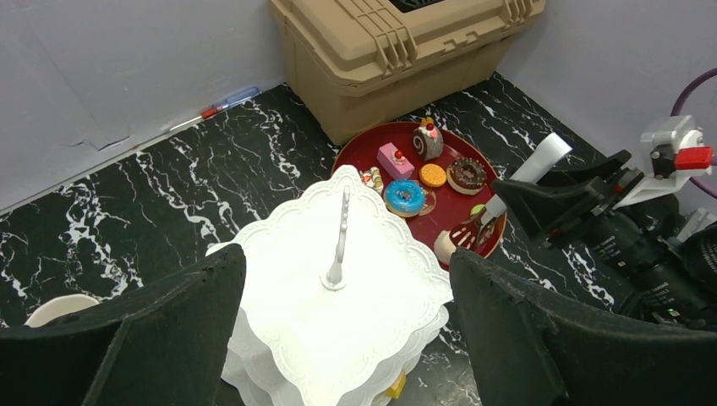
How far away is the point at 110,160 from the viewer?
60.7cm

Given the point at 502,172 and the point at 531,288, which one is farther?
the point at 502,172

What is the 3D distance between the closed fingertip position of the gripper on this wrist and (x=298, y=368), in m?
0.14

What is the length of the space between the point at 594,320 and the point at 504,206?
413 millimetres

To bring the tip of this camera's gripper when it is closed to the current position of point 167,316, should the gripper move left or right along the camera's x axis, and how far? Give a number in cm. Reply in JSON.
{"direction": "left", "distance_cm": 4.1}

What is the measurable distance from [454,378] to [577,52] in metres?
0.65

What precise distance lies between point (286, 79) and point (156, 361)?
70.2cm

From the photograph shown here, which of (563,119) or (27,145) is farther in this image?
(563,119)

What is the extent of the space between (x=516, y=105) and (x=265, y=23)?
538 millimetres

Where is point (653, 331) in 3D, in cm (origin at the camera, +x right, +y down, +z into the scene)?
(4.7, 1.9, 5.6)

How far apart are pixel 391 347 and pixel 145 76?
0.56 metres

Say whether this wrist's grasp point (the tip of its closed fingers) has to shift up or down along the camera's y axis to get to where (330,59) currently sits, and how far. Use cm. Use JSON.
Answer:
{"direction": "up", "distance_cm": 22.3}

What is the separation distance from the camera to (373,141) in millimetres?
676

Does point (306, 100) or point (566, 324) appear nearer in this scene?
point (566, 324)

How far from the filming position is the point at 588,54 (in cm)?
68.9

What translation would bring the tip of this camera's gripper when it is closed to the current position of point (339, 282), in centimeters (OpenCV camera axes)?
(-0.7, 4.2, 13.7)

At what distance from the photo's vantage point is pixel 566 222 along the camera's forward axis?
35.3 centimetres

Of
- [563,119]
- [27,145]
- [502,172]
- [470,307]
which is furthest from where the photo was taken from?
[563,119]

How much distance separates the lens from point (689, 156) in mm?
272

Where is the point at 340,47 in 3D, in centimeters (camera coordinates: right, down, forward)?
(-1.6, -21.3, 49.0)

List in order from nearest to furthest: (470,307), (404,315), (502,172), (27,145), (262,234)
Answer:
(470,307)
(404,315)
(262,234)
(27,145)
(502,172)

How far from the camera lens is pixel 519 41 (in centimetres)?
78.4

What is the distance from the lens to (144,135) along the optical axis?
63.6 centimetres

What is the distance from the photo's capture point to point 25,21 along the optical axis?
0.43 metres

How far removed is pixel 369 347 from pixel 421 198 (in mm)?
371

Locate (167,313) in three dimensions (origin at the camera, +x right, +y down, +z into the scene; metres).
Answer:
(-0.044, 0.025, 0.086)

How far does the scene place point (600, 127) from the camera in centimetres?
74.2
